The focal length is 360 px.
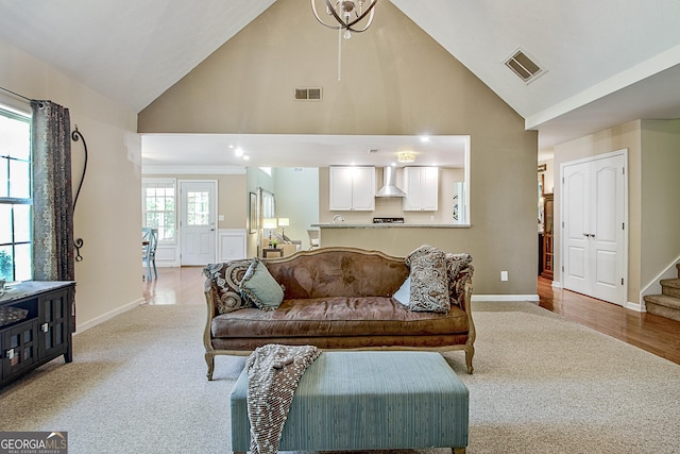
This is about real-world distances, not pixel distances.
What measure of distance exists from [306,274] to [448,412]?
188cm

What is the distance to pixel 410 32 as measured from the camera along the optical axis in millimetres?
4742

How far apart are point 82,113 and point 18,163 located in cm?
95

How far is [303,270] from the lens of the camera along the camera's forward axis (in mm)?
3266

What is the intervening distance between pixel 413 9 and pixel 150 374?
16.0 ft

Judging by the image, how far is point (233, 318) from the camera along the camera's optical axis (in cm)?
258

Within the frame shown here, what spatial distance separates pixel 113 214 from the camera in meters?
4.20

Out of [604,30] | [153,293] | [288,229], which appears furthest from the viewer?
[288,229]

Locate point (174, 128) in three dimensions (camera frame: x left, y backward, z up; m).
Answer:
(2.20, -4.75, 1.32)

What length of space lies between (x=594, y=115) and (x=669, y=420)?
137 inches

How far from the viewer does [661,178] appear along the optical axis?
4.49 m

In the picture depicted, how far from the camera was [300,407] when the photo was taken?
1561 mm

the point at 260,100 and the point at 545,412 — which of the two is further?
the point at 260,100

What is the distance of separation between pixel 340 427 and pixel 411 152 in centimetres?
526

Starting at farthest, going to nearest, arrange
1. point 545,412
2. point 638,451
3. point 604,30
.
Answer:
point 604,30
point 545,412
point 638,451

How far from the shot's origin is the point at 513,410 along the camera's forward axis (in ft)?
6.97

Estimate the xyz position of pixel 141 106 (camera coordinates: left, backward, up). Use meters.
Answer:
(2.59, -4.67, 1.57)

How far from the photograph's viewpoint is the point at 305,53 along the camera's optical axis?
4.71m

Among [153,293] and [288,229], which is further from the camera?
[288,229]

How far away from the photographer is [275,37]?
470 cm

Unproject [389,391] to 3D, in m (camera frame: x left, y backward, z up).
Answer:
(-0.22, -1.60, -0.74)

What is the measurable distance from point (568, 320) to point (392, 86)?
11.7 ft

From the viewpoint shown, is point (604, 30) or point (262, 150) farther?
point (262, 150)
